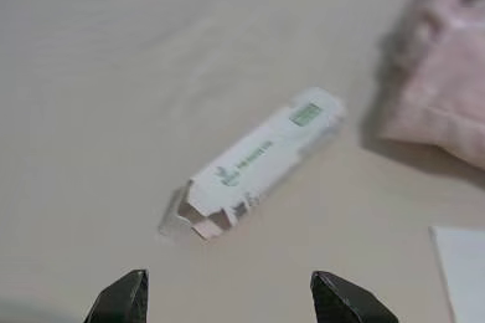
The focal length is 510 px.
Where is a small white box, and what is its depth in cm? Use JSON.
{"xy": [256, 162], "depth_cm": 35.5}
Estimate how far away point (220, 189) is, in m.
0.341
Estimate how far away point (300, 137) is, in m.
0.369
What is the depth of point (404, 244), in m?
0.366
